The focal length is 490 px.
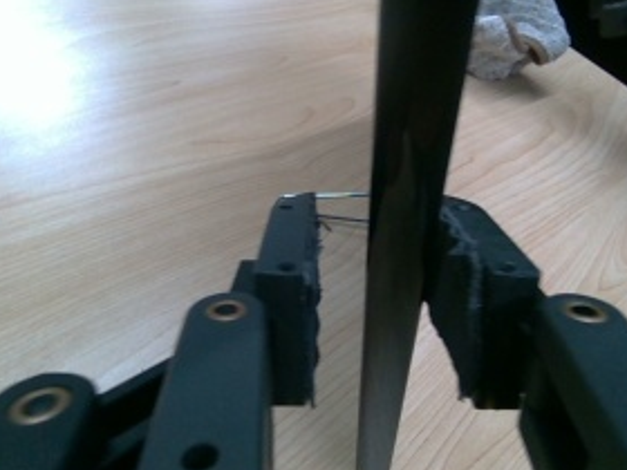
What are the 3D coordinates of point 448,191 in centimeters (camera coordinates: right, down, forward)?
(9.4, -3.0, 33.6)

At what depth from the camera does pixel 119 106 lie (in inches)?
11.80

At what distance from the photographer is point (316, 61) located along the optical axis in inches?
15.63

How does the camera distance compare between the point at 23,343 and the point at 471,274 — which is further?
the point at 23,343

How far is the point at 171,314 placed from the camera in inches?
8.79

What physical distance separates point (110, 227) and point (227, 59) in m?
0.18

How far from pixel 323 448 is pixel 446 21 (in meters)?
0.18

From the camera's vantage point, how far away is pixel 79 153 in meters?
0.27

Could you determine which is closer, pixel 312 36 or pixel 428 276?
pixel 428 276

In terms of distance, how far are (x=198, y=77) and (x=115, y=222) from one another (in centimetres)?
14.2

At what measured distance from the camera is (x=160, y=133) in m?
0.30

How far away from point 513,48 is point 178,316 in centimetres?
37.2

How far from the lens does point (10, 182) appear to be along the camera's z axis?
244 millimetres

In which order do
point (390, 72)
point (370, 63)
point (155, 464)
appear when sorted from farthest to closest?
1. point (370, 63)
2. point (390, 72)
3. point (155, 464)

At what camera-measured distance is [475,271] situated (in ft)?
0.27

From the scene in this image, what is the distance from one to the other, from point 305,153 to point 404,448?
0.620 feet

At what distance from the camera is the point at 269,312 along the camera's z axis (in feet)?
0.26

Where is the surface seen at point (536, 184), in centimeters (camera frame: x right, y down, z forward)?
(17.3, -3.9, 37.3)

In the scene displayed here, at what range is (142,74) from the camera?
325mm

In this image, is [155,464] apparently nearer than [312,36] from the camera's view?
Yes

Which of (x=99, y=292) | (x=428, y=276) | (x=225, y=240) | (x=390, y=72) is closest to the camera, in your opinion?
(x=390, y=72)

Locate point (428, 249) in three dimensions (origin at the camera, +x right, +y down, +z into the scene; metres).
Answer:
(0.022, 0.003, 0.094)

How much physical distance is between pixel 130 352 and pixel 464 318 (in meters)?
0.17
